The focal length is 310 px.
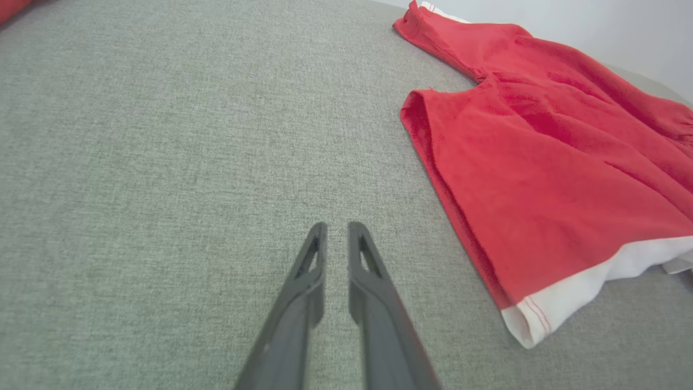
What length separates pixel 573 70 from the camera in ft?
1.03

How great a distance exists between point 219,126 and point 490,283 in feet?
0.56

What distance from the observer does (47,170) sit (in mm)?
137

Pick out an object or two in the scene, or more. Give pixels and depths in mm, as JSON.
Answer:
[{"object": "shorts", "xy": [552, 165], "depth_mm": 202}]

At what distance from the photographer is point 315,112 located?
0.658 feet

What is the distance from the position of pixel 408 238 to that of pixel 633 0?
0.77m

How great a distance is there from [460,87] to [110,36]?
259mm

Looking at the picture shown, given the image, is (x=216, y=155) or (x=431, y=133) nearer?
(x=216, y=155)

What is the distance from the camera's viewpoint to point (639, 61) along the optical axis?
2.274ft

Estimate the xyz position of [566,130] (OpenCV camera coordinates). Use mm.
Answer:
(156, -46, 227)

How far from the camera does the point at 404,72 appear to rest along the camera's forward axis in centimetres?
25.9

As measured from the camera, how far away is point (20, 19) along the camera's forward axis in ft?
0.65

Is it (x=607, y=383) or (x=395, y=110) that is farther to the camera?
(x=395, y=110)

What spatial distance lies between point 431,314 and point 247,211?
10.3 centimetres

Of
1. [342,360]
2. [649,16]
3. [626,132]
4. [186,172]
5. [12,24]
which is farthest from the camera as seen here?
[649,16]

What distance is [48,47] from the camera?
0.603 ft

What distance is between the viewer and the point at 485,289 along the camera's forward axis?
0.16 metres

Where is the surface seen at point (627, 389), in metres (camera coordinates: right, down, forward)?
(0.153, 0.105, 0.157)
